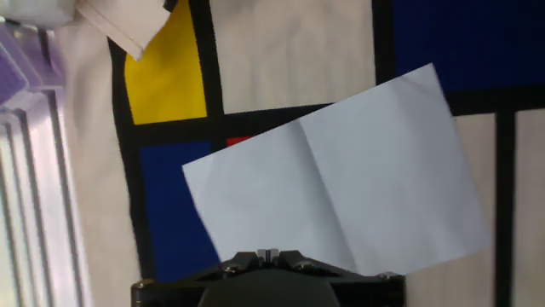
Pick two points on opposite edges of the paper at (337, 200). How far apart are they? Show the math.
Actual span ≈ 25.7 cm
Edge pixels: (214, 246), (462, 154)
Span in the image = √((462 − 214)² + (246 − 154)²) = 265 px
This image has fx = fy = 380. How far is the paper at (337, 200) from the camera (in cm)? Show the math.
Distance from the camera = focal length × actual span / span in the image = 380 × 25.7 / 265 = 36.9 cm
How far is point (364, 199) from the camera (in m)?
0.38
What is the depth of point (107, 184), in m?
0.44
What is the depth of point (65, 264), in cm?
45.1
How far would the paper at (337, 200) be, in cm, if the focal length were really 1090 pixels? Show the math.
Distance from the camera = focal length × actual span / span in the image = 1090 × 25.7 / 265 = 105.7 cm
